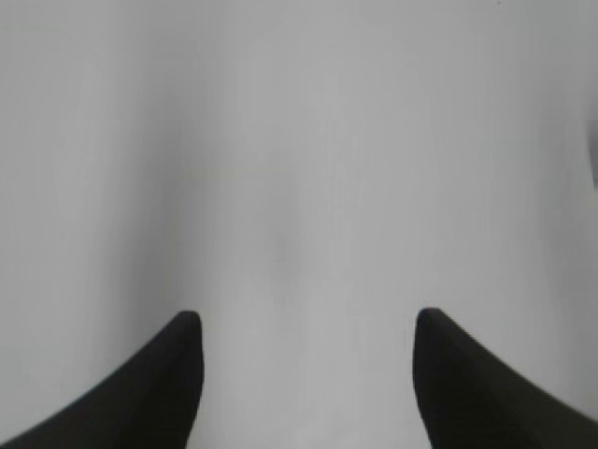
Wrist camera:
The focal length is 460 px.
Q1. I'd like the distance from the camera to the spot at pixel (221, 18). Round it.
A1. 40 cm

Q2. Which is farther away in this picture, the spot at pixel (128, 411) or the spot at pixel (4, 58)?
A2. The spot at pixel (4, 58)

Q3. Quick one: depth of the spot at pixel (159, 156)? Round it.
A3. 38 cm

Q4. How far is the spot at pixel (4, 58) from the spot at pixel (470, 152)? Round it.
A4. 41 cm

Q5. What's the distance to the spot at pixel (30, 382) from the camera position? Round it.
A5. 36 cm

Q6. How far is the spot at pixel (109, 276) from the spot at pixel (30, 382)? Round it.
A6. 10 cm

